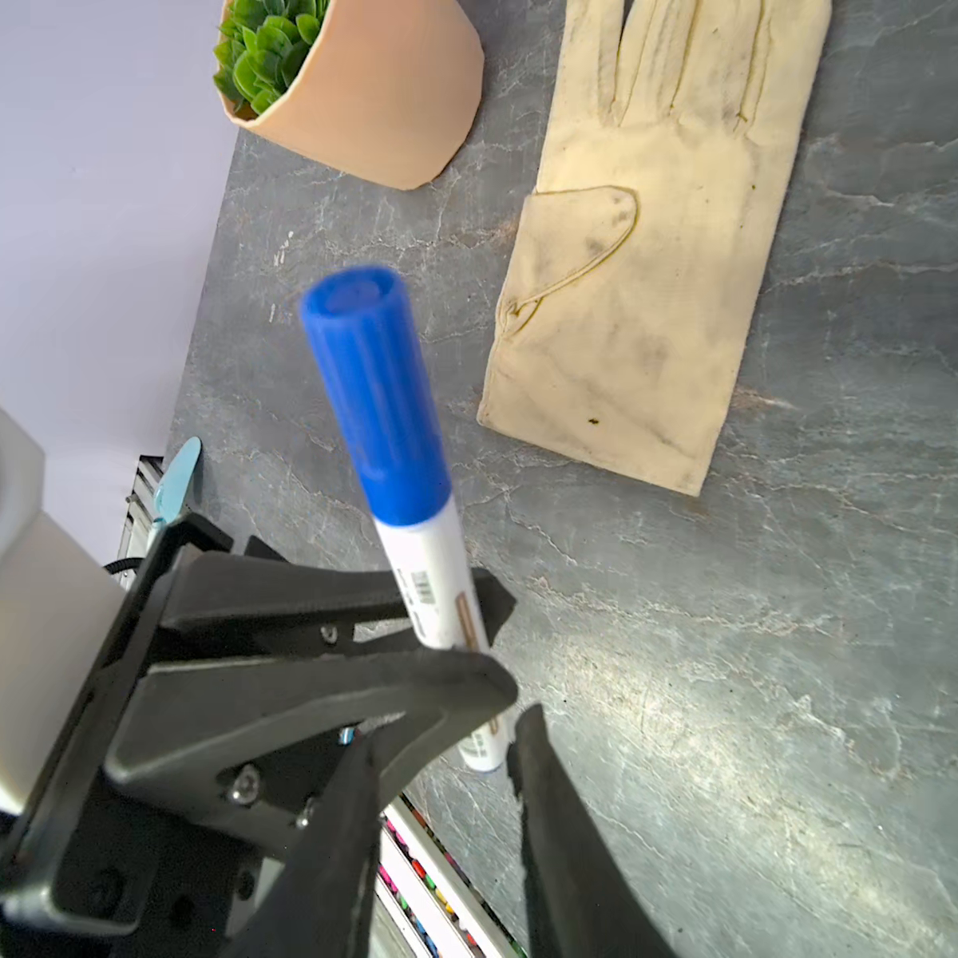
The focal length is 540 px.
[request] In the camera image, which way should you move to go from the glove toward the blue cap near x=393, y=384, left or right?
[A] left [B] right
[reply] A
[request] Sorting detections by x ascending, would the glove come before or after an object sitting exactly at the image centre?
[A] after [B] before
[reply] A
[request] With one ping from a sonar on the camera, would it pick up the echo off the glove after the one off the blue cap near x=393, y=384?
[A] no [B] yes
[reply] B
